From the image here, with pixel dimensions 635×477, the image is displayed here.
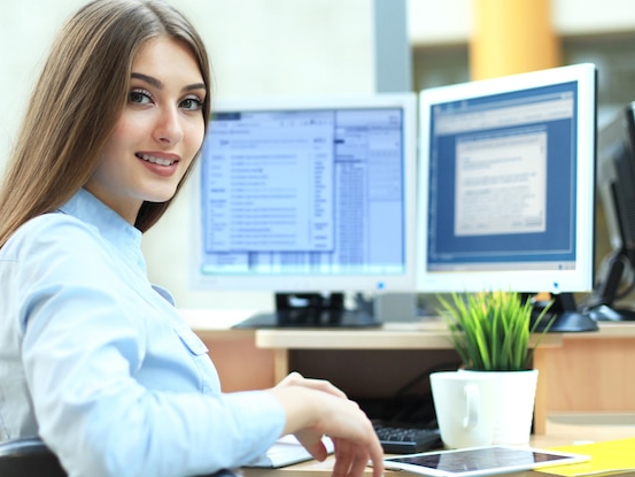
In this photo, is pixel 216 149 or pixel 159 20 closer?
pixel 159 20

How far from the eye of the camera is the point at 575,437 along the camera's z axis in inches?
53.4

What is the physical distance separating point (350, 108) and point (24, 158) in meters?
0.83

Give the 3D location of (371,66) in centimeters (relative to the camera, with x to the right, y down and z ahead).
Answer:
(35, -111, 586)

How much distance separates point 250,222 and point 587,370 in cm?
68

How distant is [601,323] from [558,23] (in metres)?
4.29

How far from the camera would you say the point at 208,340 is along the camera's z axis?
156 centimetres

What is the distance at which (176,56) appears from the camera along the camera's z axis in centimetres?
109

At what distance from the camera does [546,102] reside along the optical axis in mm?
1536

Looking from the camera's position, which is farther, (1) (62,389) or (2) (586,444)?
(2) (586,444)

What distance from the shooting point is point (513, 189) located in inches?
62.2

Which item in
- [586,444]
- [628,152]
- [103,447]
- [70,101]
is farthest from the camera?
[628,152]

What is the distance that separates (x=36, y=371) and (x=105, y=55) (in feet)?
1.31

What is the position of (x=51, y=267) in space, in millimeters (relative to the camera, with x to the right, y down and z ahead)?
(-245, 26, 831)

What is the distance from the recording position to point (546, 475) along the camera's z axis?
1056mm

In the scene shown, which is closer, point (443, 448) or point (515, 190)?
point (443, 448)

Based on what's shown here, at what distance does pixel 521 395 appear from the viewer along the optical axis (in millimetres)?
1283

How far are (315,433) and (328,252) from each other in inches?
27.8

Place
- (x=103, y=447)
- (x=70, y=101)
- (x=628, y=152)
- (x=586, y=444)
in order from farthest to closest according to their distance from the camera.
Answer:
(x=628, y=152) > (x=586, y=444) > (x=70, y=101) > (x=103, y=447)

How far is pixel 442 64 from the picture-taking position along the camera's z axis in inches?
229

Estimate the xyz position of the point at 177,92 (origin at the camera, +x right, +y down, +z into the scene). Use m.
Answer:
(-0.17, -0.17, 1.08)

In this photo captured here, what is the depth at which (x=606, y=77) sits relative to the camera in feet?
18.4

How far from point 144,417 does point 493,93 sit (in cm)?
104
